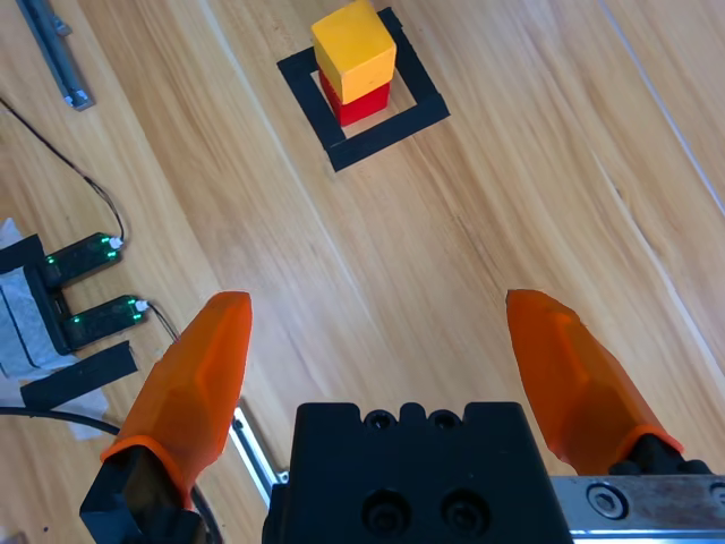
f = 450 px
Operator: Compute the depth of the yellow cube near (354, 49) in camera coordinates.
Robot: 27.2 centimetres
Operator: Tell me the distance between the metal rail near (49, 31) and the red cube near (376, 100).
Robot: 25.8 centimetres
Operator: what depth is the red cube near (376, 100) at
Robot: 33.0 centimetres
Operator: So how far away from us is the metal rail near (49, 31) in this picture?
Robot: 33.8 centimetres
